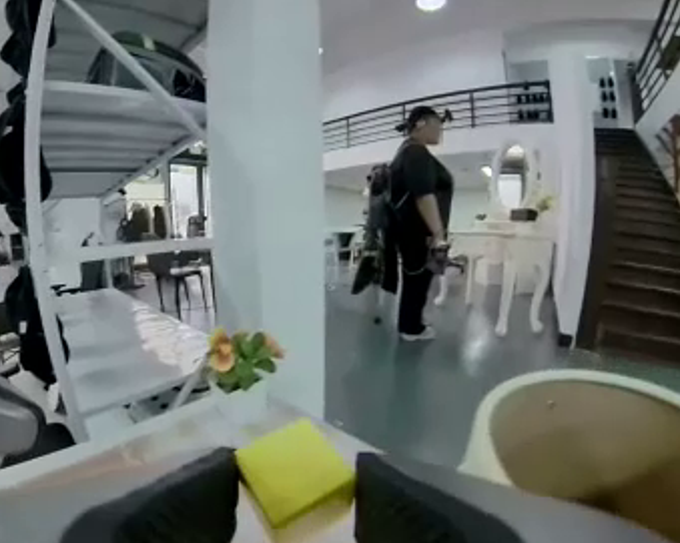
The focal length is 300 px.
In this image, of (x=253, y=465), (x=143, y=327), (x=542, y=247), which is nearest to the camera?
(x=253, y=465)

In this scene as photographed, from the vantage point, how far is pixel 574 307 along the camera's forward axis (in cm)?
188.9

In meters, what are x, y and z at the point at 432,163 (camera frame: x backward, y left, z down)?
(-1.752, -0.549, -0.642)

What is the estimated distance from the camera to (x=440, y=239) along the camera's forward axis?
69.96 inches

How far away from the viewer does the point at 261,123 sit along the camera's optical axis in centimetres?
65.3

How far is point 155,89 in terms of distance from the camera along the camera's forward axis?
0.652m

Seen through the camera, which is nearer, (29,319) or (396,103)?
(29,319)

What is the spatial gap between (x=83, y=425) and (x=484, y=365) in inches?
76.61

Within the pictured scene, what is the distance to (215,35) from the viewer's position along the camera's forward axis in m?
0.686

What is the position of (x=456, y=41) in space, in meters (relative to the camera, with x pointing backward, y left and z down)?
(-4.454, -2.036, -3.904)

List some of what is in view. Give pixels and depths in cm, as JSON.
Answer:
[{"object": "yellow block", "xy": [297, 473], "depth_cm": 8.7}]

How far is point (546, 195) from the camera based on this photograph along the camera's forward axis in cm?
206.6

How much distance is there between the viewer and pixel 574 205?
6.440 feet

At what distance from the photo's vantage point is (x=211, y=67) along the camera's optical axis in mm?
707

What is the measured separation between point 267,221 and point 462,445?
1128mm

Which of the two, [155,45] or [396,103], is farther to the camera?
[396,103]

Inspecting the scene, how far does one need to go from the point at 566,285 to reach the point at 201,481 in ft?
8.802

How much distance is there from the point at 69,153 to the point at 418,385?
1970mm
